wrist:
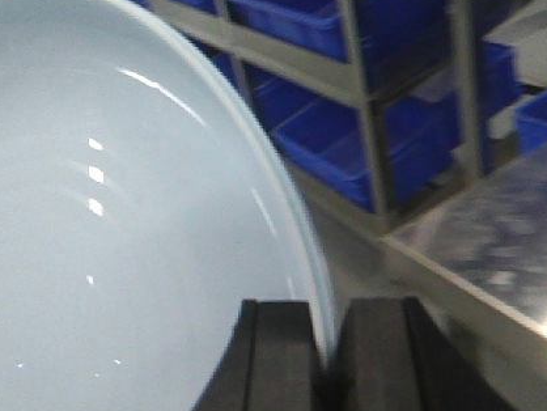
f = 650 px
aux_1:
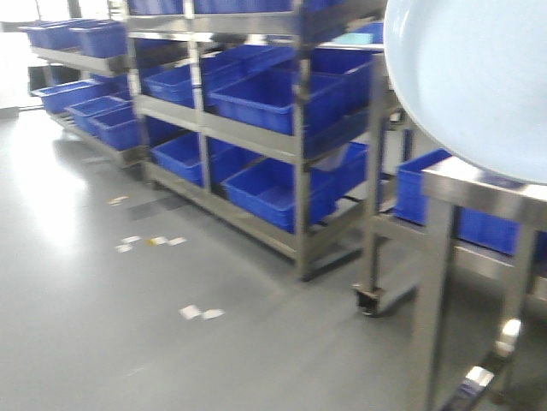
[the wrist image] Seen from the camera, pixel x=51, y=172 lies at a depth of 17.8 cm.
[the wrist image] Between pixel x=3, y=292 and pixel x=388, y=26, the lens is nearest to pixel x=3, y=292.
